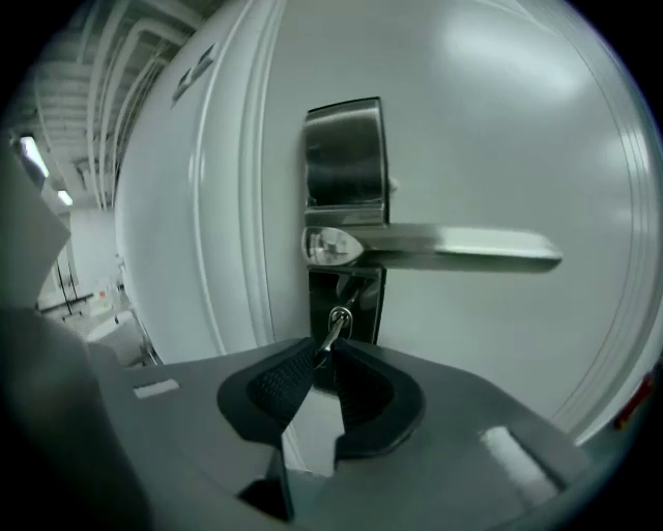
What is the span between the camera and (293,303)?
0.538 feet

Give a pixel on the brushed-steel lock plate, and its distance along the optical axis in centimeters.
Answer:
[345, 156], 10.9 centimeters

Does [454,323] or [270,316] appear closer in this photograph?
[454,323]

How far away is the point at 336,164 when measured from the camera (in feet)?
0.371

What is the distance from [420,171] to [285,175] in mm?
120

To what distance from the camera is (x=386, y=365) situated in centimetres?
6.6

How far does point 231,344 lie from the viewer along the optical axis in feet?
0.654

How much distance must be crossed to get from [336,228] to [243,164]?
0.438ft

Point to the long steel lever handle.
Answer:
[457,248]

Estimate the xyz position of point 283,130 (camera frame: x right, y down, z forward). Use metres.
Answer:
(-0.049, -0.137, 0.129)

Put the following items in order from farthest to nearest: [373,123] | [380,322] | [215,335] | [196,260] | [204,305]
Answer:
1. [204,305]
2. [215,335]
3. [196,260]
4. [380,322]
5. [373,123]

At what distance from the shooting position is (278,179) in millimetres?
142

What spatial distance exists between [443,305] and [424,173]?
109 mm

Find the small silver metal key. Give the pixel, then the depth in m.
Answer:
(337, 319), 0.139 m

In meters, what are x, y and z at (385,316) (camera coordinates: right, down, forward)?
(0.049, 0.048, 0.133)

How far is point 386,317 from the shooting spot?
0.133m

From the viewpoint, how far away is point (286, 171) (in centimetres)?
13.7

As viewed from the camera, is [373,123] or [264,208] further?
[264,208]

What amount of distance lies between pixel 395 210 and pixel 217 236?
0.193 meters

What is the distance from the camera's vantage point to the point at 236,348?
0.657ft
